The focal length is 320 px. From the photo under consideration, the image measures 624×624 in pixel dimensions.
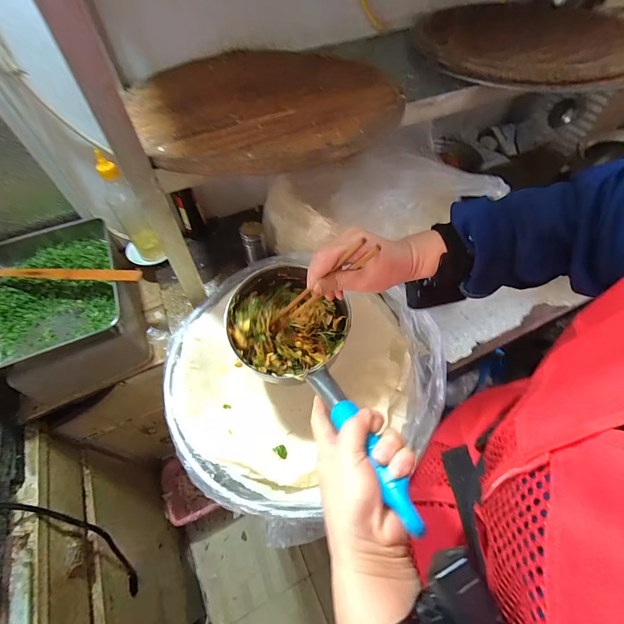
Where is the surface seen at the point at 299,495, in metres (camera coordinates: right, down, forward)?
(-0.015, 0.229, 0.396)

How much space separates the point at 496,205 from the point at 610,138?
0.702m

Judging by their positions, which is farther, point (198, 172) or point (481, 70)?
point (481, 70)

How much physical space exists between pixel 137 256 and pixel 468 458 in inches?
28.93

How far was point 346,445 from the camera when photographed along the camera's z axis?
0.805 feet

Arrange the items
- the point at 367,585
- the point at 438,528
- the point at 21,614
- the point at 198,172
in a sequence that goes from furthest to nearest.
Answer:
the point at 21,614 > the point at 198,172 > the point at 438,528 > the point at 367,585

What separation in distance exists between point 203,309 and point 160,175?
0.237 m

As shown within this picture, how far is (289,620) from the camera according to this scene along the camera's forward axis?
0.916 metres

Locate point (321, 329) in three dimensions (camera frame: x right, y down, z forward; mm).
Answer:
(13, 25, 448)

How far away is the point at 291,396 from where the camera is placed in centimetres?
49.6

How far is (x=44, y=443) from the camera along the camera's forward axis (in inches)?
23.33

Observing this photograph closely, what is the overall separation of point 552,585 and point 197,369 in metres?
0.440

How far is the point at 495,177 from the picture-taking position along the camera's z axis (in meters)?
0.561

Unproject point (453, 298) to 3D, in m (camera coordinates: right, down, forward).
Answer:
(0.174, -0.016, 0.391)

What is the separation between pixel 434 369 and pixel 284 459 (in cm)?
24.9

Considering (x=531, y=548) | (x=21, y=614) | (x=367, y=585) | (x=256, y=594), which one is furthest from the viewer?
(x=256, y=594)

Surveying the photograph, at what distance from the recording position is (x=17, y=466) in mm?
540

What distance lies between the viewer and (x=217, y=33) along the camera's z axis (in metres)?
0.619

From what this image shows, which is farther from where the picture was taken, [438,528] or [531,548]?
[438,528]

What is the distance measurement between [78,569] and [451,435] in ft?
2.181

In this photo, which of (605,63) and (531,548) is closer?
(531,548)

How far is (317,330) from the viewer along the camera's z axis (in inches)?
17.62

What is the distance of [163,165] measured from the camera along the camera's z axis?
1.218 feet
